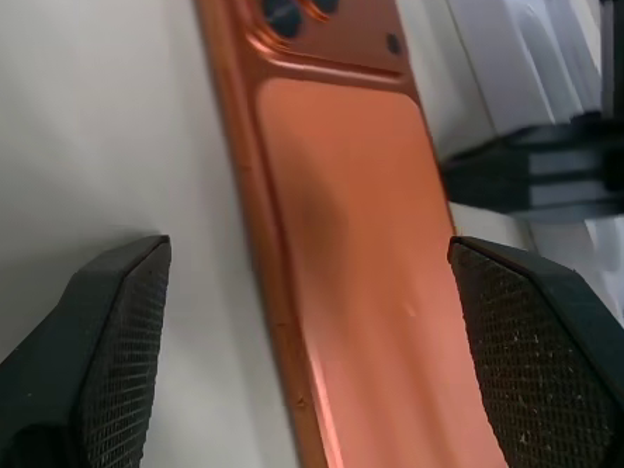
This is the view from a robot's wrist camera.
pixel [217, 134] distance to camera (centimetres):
12.1
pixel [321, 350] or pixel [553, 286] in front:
pixel [553, 286]
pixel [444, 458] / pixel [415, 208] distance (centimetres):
6.4
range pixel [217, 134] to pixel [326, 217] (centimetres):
3.1
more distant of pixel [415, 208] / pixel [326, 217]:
pixel [415, 208]
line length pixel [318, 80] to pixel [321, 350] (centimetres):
6.4
